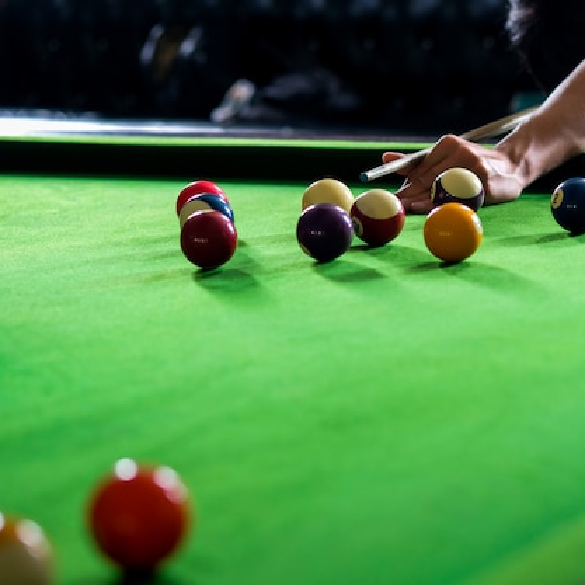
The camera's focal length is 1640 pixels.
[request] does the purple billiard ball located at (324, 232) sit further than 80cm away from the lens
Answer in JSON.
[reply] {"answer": true}
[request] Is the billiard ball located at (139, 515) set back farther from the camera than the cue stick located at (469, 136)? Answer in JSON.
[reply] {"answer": false}
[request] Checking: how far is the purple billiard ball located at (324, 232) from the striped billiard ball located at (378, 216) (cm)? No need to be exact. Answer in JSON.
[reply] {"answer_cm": 10}
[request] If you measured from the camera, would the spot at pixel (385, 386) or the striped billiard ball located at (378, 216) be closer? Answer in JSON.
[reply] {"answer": "spot at pixel (385, 386)"}
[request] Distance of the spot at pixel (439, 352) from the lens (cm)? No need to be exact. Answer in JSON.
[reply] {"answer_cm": 122}
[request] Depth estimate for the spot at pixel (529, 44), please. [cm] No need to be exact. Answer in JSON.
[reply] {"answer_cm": 263}
